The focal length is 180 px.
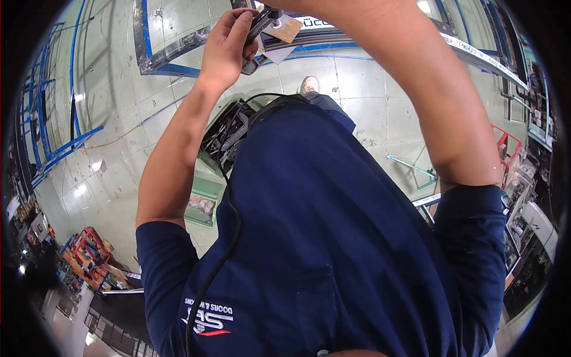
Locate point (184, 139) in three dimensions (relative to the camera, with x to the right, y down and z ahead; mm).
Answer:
(-143, -61, 228)

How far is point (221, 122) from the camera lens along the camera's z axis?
1.091m

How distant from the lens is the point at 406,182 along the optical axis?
1.574 m

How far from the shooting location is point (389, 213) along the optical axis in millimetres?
147

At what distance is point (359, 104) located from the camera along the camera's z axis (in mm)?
1242

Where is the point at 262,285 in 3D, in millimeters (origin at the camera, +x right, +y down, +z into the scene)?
(-19, 85, 133)

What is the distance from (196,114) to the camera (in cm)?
22.4

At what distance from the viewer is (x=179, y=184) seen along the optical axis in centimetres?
24.8

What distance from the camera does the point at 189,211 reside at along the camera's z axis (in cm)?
145.3

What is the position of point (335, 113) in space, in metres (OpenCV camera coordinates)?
(0.147, -0.196, 0.484)

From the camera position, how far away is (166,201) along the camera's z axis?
231 millimetres

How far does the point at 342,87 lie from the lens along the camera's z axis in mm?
1173
